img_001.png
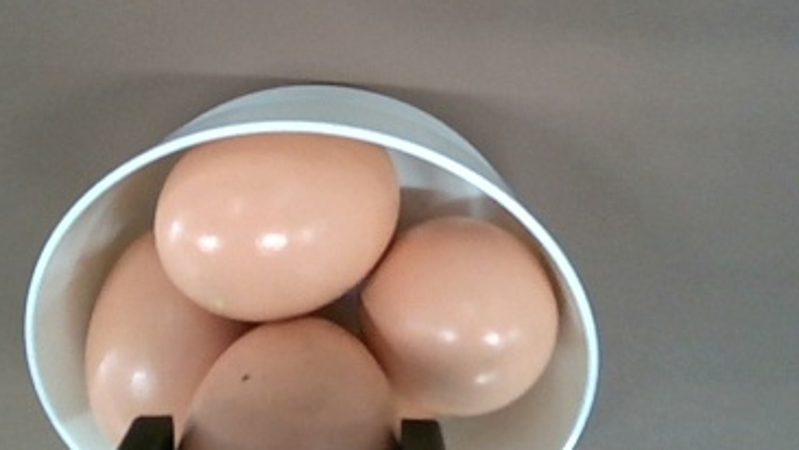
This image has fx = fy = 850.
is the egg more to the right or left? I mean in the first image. left
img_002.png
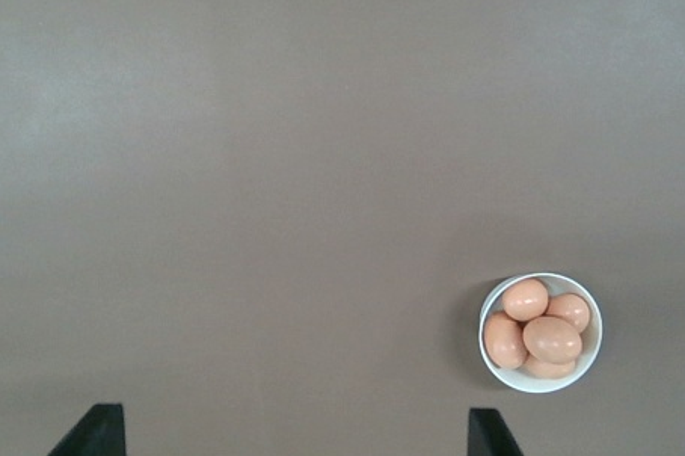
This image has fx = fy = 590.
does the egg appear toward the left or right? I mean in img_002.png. right
